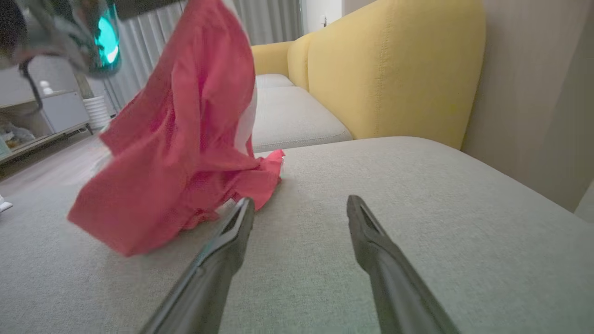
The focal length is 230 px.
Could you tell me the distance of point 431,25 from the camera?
51.8 cm

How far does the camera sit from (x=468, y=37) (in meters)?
0.535

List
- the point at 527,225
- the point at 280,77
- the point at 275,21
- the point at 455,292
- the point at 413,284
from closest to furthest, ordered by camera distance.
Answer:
1. the point at 413,284
2. the point at 455,292
3. the point at 527,225
4. the point at 280,77
5. the point at 275,21

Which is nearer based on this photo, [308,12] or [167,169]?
[167,169]

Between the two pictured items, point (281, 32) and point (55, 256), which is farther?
point (281, 32)

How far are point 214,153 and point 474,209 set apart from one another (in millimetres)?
309

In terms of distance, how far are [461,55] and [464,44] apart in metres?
0.025

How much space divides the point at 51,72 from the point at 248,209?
12.407 feet

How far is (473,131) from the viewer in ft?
2.150

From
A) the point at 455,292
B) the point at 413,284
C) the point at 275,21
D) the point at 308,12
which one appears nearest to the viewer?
the point at 413,284

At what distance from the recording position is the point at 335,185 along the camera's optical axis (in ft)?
1.088

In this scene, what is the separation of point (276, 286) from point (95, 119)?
139.76 inches

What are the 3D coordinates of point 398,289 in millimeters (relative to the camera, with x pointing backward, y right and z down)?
(-64, 29, 29)

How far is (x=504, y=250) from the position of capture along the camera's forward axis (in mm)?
222

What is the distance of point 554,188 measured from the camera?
1.560 feet

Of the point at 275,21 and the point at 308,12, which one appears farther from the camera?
the point at 275,21

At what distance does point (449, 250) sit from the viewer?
22.7 centimetres

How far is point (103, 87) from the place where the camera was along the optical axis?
3.133m

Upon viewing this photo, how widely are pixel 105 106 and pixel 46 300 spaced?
3.492m

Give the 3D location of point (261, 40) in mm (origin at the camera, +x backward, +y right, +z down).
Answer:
(-3197, -515, -2050)

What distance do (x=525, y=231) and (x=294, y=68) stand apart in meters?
2.049

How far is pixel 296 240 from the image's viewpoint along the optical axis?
0.250 m

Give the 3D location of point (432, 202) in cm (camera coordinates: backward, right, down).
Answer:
(-29.1, 17.3, 2.1)
